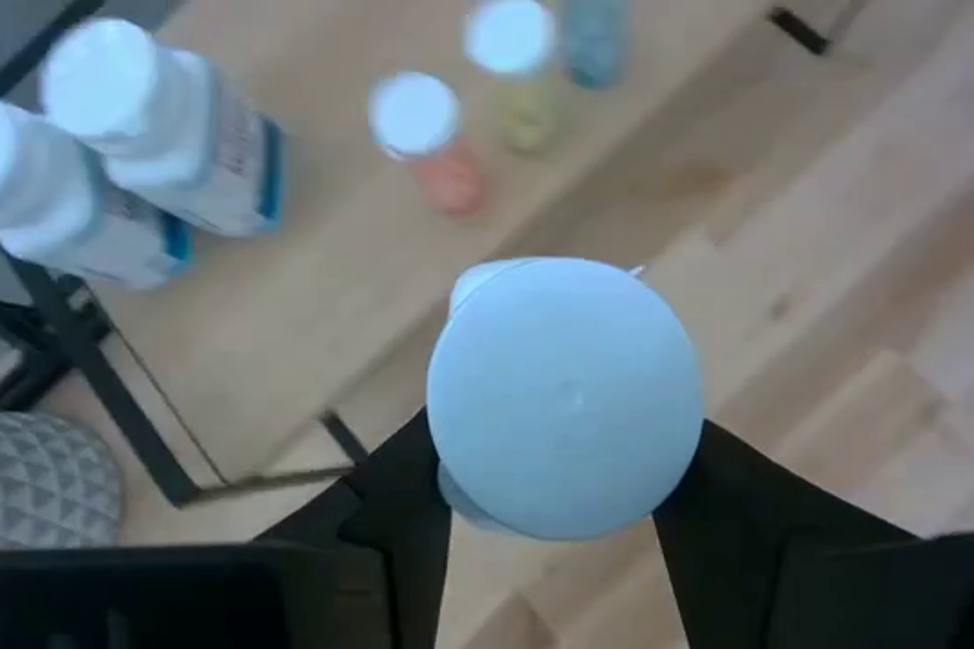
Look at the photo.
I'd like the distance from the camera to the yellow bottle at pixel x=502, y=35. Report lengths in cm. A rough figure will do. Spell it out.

eighteen centimetres

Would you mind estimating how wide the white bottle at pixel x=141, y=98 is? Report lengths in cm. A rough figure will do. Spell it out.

five centimetres

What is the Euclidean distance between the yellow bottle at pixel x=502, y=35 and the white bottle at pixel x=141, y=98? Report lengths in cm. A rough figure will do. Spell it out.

eleven centimetres

